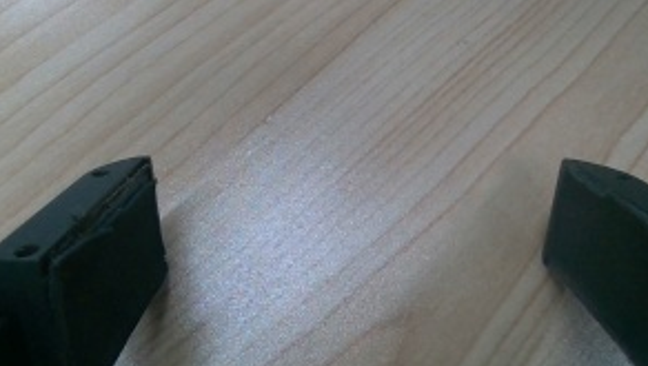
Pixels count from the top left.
From the lens, pixel column 249, row 163 is about 11.2cm away.
The distance of pixel column 169, row 322 from pixel column 376, row 114 is about 6.7cm.
The distance between the lens and pixel column 169, row 322 is 9.7cm.
A string stretched from pixel column 302, row 41 to pixel column 89, row 29 would measure 5.7cm.
